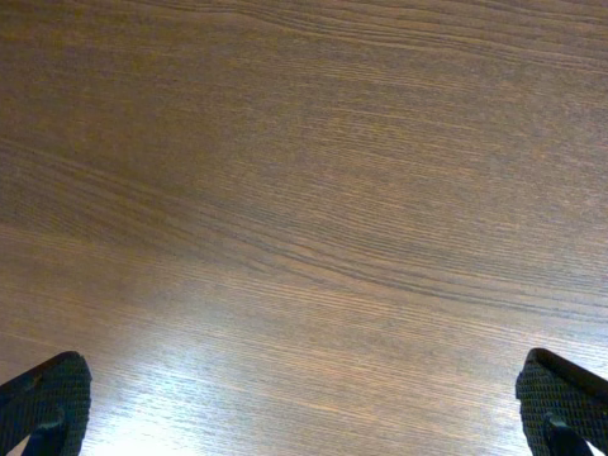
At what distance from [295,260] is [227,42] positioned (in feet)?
0.527

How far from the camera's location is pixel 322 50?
0.276 m

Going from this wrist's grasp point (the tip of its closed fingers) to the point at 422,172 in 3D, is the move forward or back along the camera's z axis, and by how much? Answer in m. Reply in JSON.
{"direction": "forward", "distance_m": 0.183}

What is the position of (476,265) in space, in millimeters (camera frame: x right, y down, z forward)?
(121, 26, 282)

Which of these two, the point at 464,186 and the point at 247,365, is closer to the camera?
the point at 464,186

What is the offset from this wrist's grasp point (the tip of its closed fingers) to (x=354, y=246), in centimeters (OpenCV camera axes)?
(3.3, -2.1, 20.0)

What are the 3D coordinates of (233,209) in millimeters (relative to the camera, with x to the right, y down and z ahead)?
(-51, -14, 306)

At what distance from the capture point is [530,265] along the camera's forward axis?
0.276m

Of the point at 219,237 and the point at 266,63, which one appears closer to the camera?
the point at 266,63

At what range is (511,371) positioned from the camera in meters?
0.084

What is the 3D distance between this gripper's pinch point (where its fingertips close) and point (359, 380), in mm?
235

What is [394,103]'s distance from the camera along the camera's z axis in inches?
10.79

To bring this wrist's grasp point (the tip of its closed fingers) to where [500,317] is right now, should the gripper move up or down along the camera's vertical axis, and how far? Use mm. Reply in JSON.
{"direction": "down", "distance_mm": 29}

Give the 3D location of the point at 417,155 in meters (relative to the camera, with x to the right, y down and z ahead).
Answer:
(0.077, -0.049, 0.277)

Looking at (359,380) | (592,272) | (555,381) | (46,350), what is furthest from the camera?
(46,350)

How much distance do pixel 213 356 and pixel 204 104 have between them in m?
0.194

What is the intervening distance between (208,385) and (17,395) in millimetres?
288

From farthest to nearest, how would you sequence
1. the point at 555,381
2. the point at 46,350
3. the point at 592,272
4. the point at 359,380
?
1. the point at 46,350
2. the point at 359,380
3. the point at 592,272
4. the point at 555,381

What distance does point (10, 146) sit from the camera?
12.95 inches

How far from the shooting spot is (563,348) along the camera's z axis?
28.2cm

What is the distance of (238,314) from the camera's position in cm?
32.0

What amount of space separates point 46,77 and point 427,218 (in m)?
0.301

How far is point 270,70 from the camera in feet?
0.934

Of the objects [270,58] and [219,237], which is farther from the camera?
[219,237]

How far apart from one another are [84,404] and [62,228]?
0.975ft

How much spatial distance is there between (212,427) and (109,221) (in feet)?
0.614

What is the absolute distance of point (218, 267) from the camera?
316 mm
